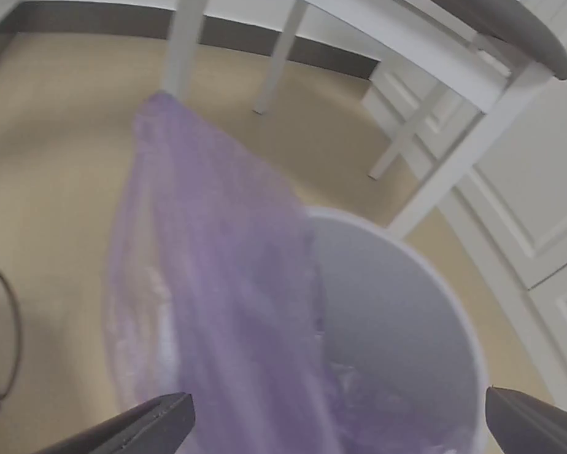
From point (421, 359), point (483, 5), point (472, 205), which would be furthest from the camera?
point (472, 205)

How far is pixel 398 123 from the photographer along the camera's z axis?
0.895m

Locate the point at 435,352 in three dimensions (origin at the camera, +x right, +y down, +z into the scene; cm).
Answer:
(12.8, 10.8, 24.0)

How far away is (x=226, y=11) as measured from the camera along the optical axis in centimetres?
83.7

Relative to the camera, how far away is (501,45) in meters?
0.313

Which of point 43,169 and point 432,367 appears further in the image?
point 43,169

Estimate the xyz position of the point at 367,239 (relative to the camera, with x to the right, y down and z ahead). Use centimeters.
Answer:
(7.1, 1.0, 26.2)

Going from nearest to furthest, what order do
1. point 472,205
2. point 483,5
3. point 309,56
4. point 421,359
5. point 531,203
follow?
point 483,5
point 421,359
point 531,203
point 472,205
point 309,56

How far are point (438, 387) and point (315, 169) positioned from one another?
0.549 metres

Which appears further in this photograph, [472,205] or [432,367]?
[472,205]

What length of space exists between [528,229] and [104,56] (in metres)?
1.082

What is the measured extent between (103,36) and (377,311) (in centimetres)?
99.1

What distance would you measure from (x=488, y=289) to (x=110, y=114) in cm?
91.2

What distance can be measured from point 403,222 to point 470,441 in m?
0.258

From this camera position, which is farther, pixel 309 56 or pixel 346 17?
pixel 309 56

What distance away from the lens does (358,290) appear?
28.6 cm

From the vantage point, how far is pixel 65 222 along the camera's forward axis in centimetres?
42.5

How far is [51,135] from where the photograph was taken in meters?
0.510

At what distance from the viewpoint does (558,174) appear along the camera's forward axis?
1.600 ft

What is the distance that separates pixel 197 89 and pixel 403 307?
70.8 cm

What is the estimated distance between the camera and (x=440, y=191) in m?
0.326

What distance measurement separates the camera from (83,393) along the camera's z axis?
305 millimetres

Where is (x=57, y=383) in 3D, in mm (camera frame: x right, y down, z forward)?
(-260, 169, 301)
